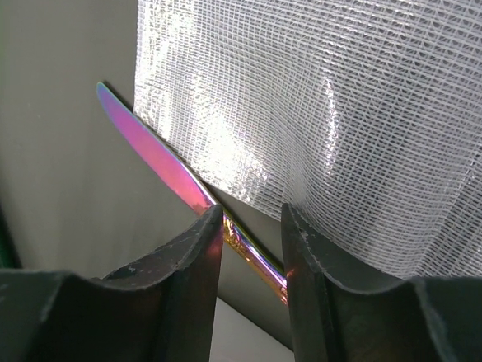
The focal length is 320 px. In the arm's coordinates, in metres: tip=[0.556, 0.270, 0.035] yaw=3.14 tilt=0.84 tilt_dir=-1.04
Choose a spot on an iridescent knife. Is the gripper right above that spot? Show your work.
Iridescent knife: pixel (167, 166)
Spot straight below the gripper: (260, 206)
Gap right in the picture ~ -0.059 m
Gap up in the picture ~ 0.014 m
Picture right, in the arm's axes = (cos(yaw), sin(yaw)) = (cos(3.14), sin(3.14)) = (-1.000, 0.002)
Picture up, in the arm's axes = (-sin(yaw), cos(yaw)) = (-0.002, -1.000)
Move = gap right * picture right + gap up * picture up = -0.059 * (-1.000, 0.002) + 0.014 * (-0.002, -1.000) = (0.059, -0.014) m
Target = tip + move = (0.556, 0.270) + (0.059, -0.014) = (0.615, 0.256) m
Distance to move = sqrt(0.059**2 + (-0.014)**2) = 0.061 m
Lined up (within 0.02 m)? 0.061 >= 0.02, so no
